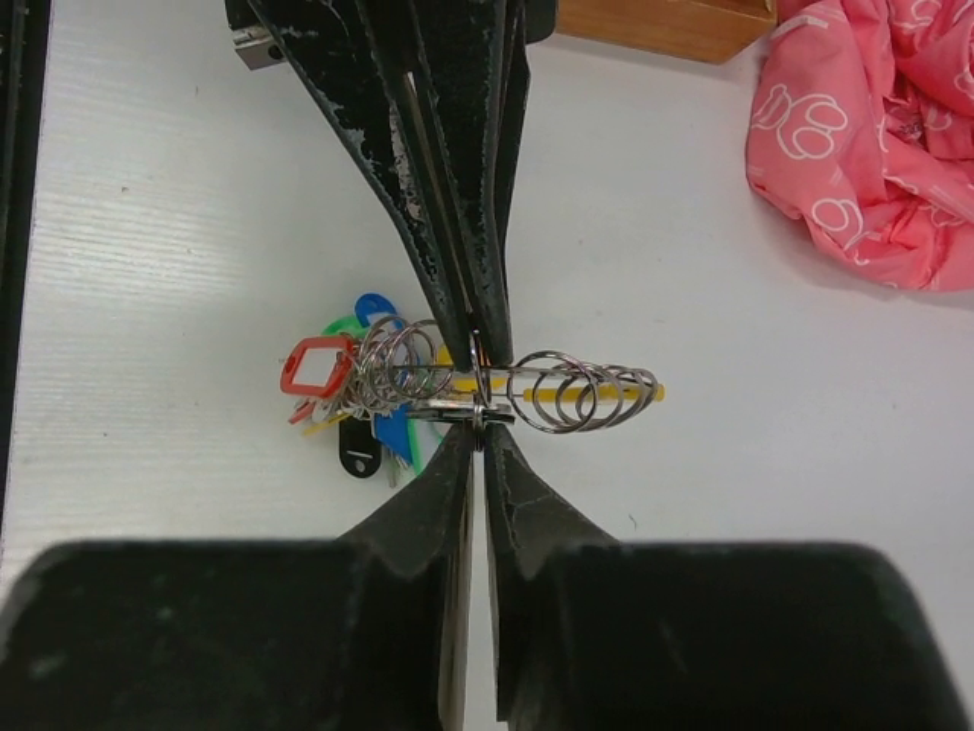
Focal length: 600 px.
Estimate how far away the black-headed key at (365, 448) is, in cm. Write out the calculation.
Real span ≈ 2.0 cm
Opposite edges: (338, 448), (381, 448)
Span in pixels = 381 - 338 = 43 px
Depth = focal length * real span / span in pixels = 600 * 2.0 / 43 = 27.9 cm
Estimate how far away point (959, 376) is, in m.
0.475
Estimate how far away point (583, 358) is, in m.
0.344
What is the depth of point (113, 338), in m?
0.256
